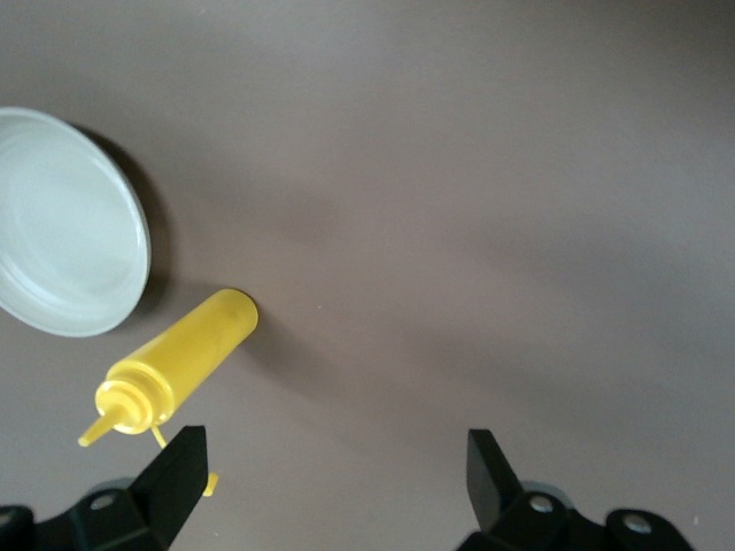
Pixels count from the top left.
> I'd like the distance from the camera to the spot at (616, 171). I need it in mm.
Its depth is about 307 mm.
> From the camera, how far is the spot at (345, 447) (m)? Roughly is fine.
Looks like 0.43 m.
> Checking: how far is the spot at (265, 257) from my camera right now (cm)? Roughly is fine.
I'd estimate 38 cm.
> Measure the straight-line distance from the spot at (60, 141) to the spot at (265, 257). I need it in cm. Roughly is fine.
~20 cm
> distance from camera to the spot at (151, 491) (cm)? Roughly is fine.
11 cm, roughly.
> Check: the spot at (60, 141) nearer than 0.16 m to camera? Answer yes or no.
no
